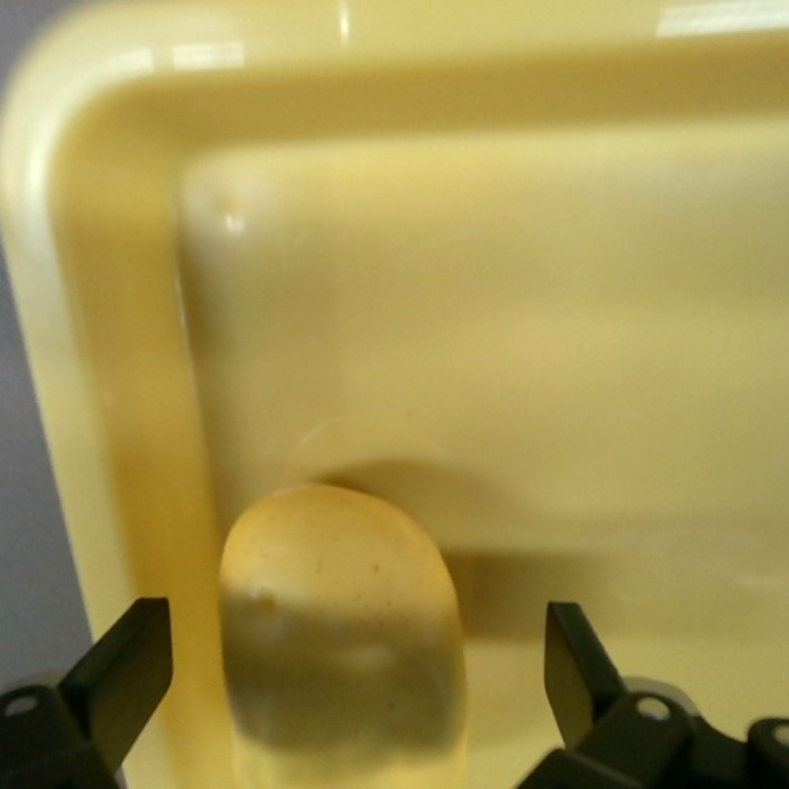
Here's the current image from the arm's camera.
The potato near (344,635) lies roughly 2.2 centimeters from the fingertips.
